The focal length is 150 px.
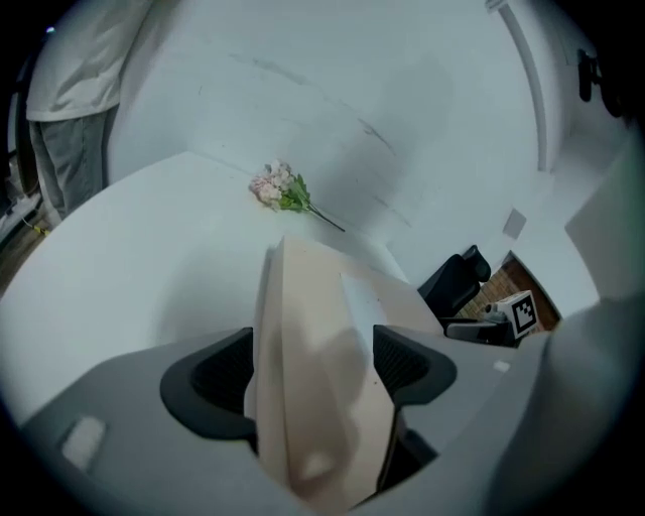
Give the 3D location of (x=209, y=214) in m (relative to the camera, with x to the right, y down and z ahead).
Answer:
(-0.178, -0.064, 0.209)

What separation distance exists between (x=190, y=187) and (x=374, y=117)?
1.579 feet

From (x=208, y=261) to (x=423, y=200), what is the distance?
70.3 centimetres

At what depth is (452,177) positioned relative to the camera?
46.6 centimetres

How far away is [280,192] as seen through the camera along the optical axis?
0.999ft

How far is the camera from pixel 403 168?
17.12 inches

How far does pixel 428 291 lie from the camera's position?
890mm

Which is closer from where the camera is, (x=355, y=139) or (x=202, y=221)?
(x=202, y=221)

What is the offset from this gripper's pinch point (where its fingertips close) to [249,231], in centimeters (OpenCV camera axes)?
(-12.6, -9.2, 13.1)

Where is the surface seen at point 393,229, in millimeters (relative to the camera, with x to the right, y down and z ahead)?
(314, -105, 603)

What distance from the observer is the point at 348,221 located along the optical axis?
1.796 ft

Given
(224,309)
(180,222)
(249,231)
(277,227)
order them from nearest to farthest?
(224,309) < (180,222) < (249,231) < (277,227)

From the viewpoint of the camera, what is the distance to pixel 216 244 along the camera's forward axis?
184 mm

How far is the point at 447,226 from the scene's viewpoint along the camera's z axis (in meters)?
0.64

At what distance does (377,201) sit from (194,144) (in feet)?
1.99

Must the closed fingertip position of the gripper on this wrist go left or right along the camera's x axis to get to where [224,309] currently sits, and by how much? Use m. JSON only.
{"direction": "left", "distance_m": 0.108}

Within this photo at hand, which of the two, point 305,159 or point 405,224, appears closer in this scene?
point 305,159

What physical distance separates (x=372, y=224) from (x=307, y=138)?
380 millimetres

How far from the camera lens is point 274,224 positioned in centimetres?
29.4

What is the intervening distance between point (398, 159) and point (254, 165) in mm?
444

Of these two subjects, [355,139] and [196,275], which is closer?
[196,275]

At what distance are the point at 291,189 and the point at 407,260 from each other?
0.72m

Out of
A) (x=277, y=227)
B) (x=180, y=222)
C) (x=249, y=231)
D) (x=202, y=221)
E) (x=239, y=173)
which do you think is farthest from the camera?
(x=239, y=173)

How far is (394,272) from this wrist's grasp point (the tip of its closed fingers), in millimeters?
474

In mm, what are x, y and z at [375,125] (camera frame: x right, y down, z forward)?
(159, -366, 340)

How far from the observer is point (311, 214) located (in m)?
0.42
